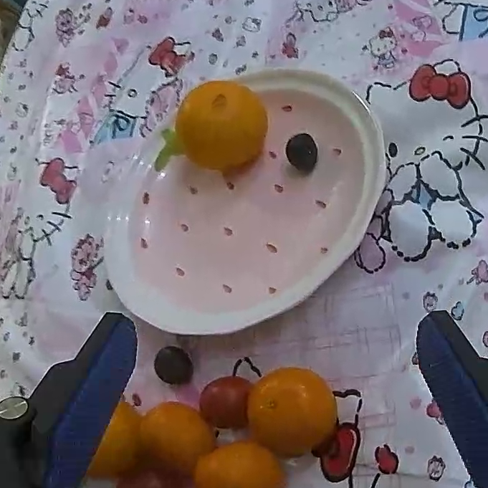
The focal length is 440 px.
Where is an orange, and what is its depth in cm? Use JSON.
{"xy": [292, 413], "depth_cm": 18.3}
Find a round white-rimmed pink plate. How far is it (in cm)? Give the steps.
Location: (204, 251)
Edge pixels: (115, 289), (377, 122)
Size in pixels = √((377 − 115)² + (289 − 122)²) = 311 px
Actual size ≈ 19.2 cm
Distance = focal length × actual size / size in pixels = 440 × 19.2 / 311 = 27.2 cm
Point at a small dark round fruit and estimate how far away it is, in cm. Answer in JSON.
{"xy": [299, 147], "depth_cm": 27.9}
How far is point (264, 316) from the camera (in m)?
0.212
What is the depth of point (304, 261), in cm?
24.8
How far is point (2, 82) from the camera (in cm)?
46.9
